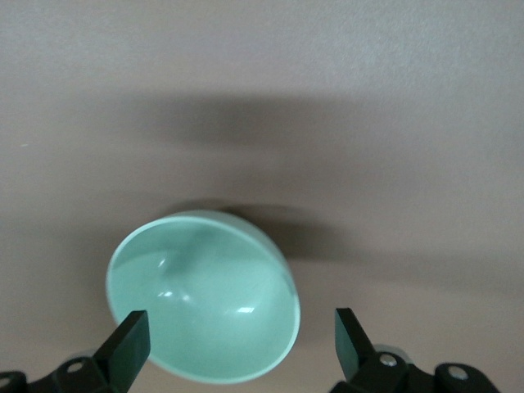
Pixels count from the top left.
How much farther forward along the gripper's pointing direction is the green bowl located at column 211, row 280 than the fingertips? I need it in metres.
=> 0.095
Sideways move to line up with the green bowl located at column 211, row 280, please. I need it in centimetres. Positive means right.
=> -3.1
